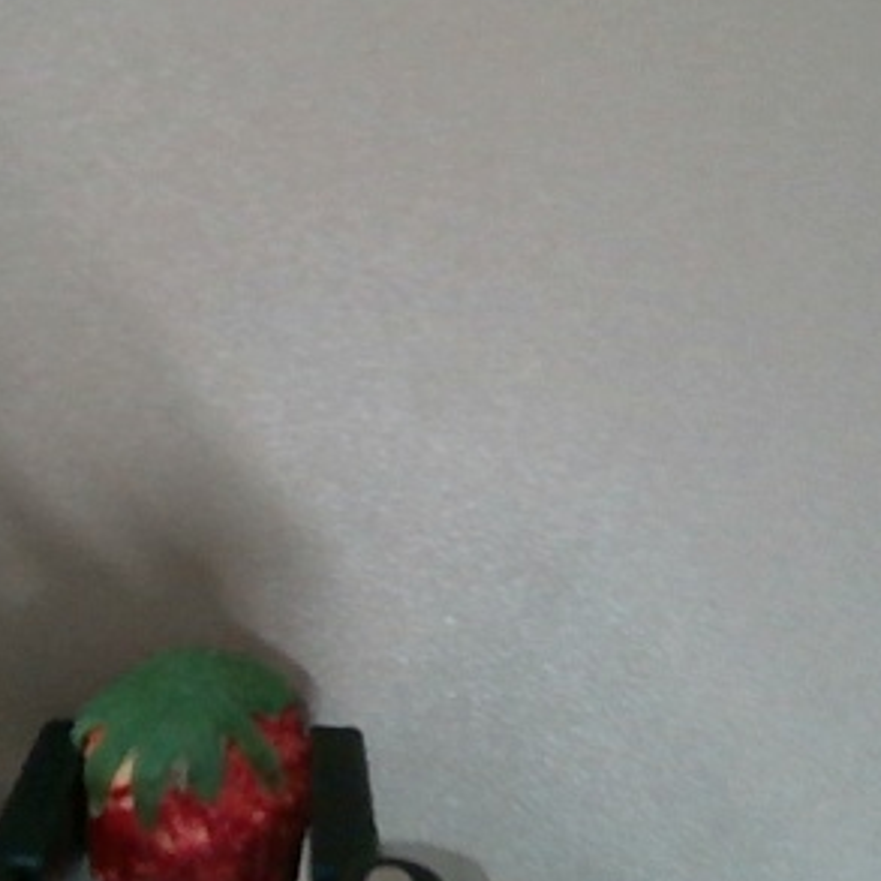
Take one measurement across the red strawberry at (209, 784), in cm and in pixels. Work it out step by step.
Actual size ~ 2.6 cm
Edges: (88, 784), (308, 784)
Size in the image = 308 - 88 = 220 px
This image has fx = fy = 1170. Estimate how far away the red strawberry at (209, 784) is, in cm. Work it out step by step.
Depth = focal length * actual size / size in the image = 1170 * 2.6 / 220 = 13.8 cm
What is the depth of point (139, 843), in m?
0.134
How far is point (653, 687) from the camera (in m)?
0.167
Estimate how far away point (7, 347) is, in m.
0.141
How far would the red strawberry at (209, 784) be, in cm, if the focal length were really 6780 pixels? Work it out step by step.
Depth = focal length * actual size / size in the image = 6780 * 2.6 / 220 = 80.1 cm
